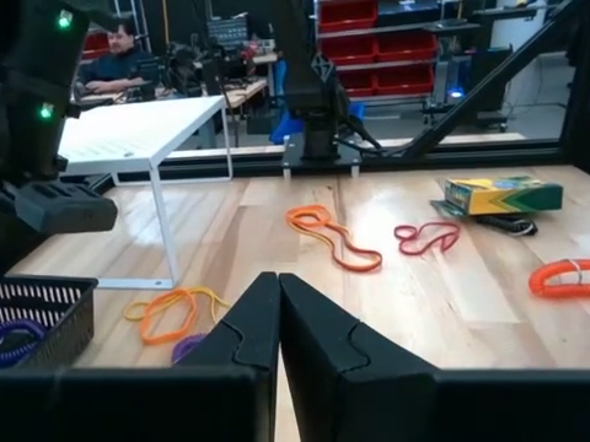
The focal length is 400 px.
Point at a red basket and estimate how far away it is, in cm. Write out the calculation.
Location: (400, 47)
Edge pixels: (375, 48), (436, 44)
Size in the image = sqrt((436 - 375)**2 + (48 - 44)**2) = 61 px
Actual size ~ 50.7 cm
Distance = focal length * actual size / size in the image = 400 * 50.7 / 61 = 332.5 cm
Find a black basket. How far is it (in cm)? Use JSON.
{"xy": [47, 300], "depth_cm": 34.5}
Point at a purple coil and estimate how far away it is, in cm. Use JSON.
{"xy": [0, 357], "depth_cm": 32.0}
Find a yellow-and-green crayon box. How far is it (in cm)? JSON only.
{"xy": [514, 194], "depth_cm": 43.3}
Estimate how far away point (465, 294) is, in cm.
34.5
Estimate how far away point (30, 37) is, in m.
0.24
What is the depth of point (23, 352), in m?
0.32
